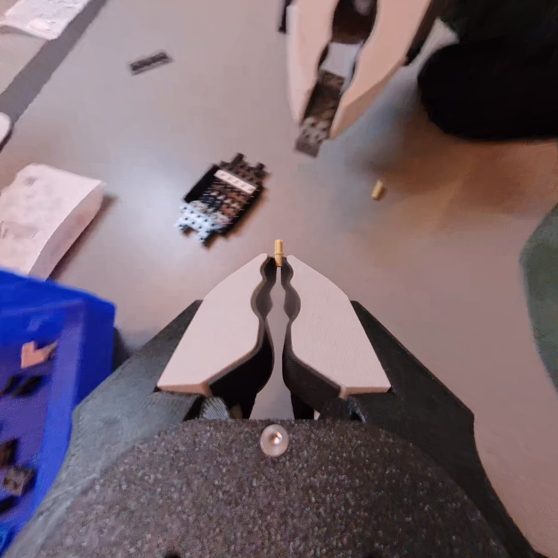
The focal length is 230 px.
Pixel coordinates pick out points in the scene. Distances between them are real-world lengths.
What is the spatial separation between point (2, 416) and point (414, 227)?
1.121 ft

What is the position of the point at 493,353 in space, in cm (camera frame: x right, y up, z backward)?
(15.2, -5.3, -16.6)

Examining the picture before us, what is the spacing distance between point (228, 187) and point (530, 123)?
0.28 m

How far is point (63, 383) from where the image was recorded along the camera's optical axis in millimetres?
124

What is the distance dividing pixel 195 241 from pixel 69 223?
10.9 cm

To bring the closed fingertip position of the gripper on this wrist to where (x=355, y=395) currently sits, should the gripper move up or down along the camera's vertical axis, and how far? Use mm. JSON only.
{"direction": "down", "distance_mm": 40}

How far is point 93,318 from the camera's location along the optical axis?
14.3cm

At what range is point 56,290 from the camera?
12.8cm

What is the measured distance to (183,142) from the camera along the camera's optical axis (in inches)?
9.61

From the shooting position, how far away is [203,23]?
309mm

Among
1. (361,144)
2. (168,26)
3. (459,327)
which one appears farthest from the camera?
(168,26)

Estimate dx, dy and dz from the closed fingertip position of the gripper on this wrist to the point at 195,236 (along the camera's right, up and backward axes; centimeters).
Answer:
(-7.3, 2.8, -6.5)

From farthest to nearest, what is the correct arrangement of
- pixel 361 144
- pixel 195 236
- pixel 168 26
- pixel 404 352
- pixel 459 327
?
pixel 168 26 > pixel 361 144 > pixel 195 236 > pixel 459 327 > pixel 404 352

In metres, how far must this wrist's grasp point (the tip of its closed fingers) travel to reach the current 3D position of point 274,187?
0.11

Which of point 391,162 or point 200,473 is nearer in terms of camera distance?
point 200,473

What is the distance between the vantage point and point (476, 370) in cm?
16.3

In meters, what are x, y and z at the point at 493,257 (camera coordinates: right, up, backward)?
(0.173, 0.017, -0.188)

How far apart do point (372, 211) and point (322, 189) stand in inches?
1.93

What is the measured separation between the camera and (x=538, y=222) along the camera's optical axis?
19.6 centimetres

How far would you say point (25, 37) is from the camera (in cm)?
32.0

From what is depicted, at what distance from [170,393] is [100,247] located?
0.673 feet

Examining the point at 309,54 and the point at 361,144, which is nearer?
the point at 309,54

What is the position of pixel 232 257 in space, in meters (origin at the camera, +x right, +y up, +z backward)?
(-0.039, 0.018, -0.200)

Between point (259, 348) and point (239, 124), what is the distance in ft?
0.85

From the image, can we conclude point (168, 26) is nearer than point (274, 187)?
No

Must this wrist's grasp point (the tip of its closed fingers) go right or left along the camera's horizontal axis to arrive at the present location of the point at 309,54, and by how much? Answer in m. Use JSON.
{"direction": "right", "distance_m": 0.019}

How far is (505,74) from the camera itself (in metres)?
0.22
